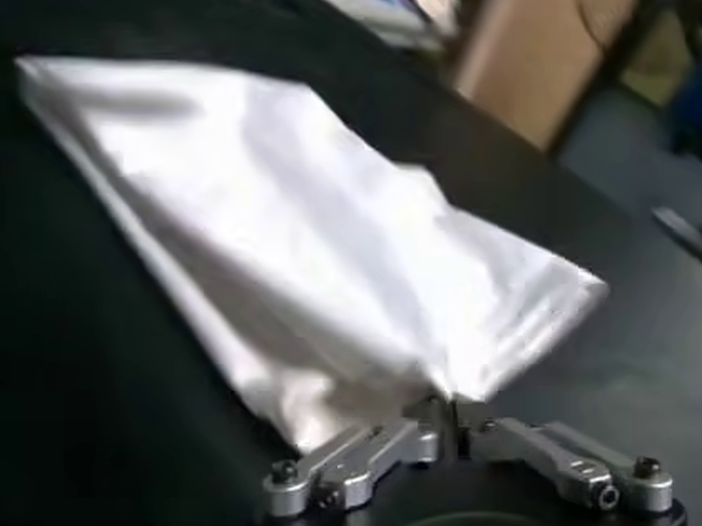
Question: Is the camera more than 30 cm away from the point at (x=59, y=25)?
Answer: yes

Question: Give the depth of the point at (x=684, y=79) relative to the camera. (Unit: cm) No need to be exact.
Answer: 581 cm

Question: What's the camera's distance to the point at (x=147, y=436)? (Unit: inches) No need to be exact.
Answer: 9 in

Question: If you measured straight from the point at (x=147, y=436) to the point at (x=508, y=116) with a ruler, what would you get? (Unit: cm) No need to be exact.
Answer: 199 cm

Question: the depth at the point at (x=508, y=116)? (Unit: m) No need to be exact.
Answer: 2.00 m

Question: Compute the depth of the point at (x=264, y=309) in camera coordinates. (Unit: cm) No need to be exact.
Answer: 28 cm

